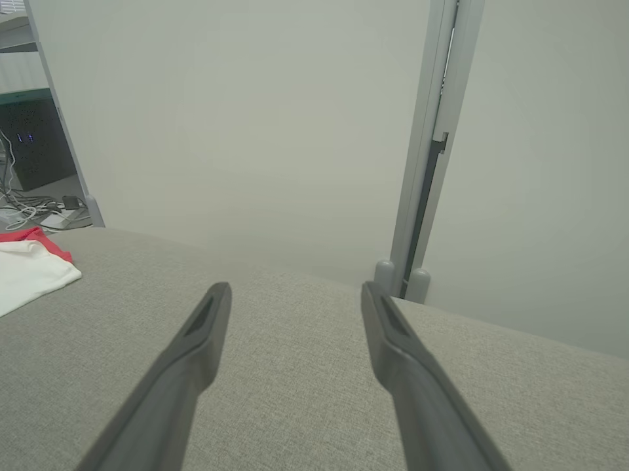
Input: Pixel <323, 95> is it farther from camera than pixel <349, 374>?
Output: Yes
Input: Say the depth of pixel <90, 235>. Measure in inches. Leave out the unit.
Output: 20.5
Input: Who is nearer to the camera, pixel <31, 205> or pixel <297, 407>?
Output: pixel <297, 407>
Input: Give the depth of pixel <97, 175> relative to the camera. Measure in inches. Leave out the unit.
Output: 38.9
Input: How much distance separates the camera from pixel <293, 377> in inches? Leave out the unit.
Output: 10.3
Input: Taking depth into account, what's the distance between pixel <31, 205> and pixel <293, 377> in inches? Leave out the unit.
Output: 77.8
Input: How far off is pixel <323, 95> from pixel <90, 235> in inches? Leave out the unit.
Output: 19.1
